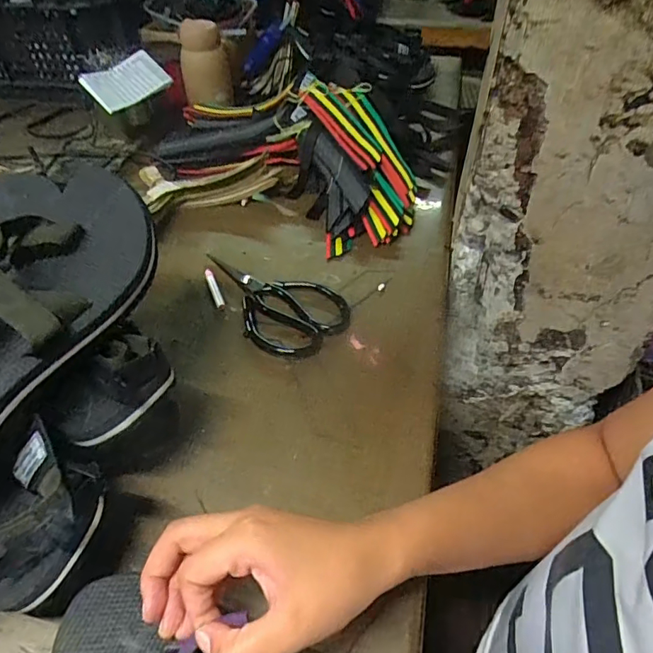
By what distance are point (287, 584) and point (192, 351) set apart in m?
0.275

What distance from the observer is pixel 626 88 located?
0.348 m

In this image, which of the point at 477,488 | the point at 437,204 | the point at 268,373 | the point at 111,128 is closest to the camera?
the point at 477,488

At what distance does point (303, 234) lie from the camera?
0.609m

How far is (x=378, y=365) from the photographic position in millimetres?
464

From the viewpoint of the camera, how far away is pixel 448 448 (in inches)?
27.98

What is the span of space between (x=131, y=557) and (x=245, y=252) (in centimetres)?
35.1

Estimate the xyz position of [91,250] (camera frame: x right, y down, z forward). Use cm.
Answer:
(-16.7, -5.4, 35.6)

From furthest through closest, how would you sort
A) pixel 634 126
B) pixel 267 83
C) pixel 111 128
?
pixel 267 83, pixel 111 128, pixel 634 126

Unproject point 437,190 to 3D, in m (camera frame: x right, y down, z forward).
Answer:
(0.151, -0.184, 0.674)

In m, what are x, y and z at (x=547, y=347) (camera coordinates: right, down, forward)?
(0.239, 0.023, 0.533)

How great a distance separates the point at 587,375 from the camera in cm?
54.9

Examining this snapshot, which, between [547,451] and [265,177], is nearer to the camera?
[547,451]

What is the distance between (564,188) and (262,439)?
1.058ft

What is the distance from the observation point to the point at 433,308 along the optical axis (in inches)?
20.36

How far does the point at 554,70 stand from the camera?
0.350 m

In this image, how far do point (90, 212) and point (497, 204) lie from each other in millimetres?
336

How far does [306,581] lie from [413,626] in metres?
0.111

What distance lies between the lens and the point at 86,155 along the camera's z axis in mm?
715

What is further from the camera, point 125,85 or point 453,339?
point 125,85

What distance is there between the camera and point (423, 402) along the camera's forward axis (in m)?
0.433

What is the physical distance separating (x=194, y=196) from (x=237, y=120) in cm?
15.2

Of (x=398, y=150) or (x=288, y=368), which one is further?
(x=398, y=150)
